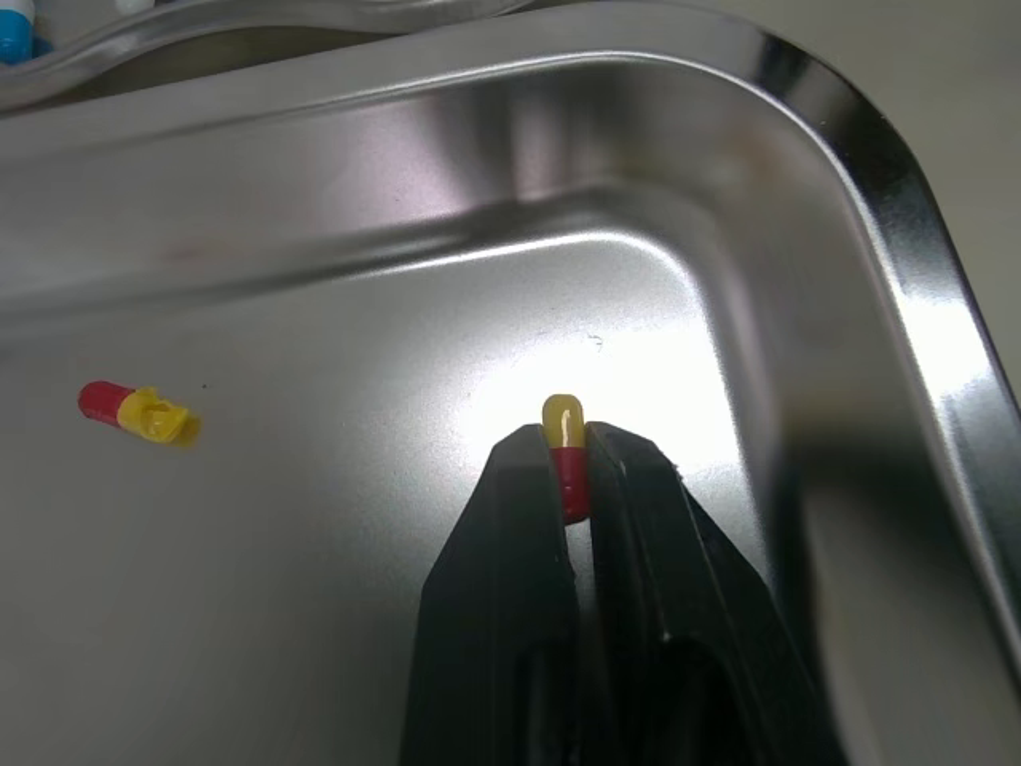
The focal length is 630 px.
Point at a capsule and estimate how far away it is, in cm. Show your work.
Position in the image: (562, 410)
Endpoints: (560, 394), (573, 522)
Span in pixels = √((573 − 560)² + (522 − 394)²) = 129 px
Physical span ≈ 2.2 cm
Depth = focal length × physical span ÷ span in pixels = 630 × 2.2 ÷ 129 = 10.7 cm
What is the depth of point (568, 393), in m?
0.11
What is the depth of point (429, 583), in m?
0.07
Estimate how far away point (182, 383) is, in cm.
12.0
